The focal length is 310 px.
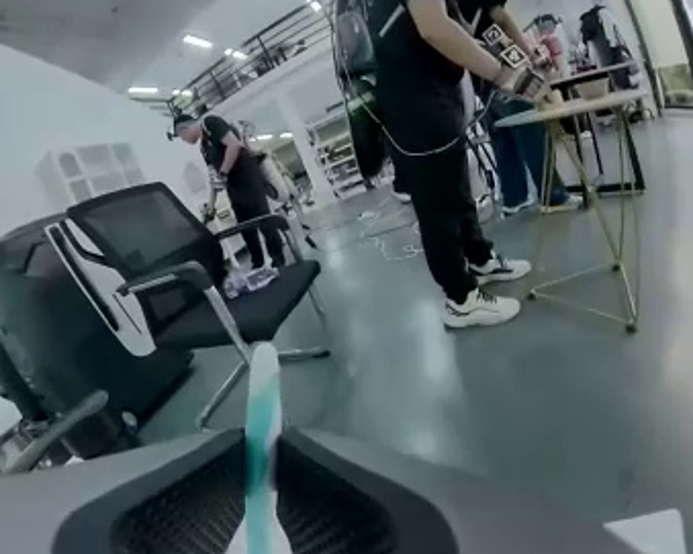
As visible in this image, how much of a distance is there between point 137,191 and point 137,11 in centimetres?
636.8

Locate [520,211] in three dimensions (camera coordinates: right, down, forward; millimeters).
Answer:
(1212, -442, 2092)

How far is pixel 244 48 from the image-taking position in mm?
5072

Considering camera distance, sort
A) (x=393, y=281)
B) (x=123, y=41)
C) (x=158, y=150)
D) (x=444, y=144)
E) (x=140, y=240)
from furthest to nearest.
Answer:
(x=123, y=41) → (x=158, y=150) → (x=393, y=281) → (x=444, y=144) → (x=140, y=240)

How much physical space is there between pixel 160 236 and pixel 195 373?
0.810 metres

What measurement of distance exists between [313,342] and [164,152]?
342.7cm

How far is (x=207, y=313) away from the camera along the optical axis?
91.7 cm

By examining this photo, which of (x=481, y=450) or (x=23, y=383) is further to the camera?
(x=23, y=383)

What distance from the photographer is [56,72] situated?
1958mm

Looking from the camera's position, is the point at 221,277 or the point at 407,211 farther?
the point at 407,211

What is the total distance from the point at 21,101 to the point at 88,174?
1035 millimetres

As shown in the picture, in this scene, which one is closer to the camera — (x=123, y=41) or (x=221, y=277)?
(x=221, y=277)

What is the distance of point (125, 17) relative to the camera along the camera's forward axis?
395.1cm

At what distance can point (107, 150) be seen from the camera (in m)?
2.339

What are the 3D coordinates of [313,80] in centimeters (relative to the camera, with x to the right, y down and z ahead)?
(-43.7, -344.0, 493.0)

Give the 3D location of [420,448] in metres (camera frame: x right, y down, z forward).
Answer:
(0.213, 0.455, 0.787)

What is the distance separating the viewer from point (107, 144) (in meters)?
2.346

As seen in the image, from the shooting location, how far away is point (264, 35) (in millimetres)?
4925

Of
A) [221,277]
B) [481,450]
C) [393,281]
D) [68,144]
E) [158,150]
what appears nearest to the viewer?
[481,450]

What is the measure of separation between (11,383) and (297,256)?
1.489 meters

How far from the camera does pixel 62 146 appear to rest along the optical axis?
2.005 meters

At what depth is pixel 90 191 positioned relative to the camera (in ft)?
6.882

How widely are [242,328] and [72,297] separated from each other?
0.891 meters
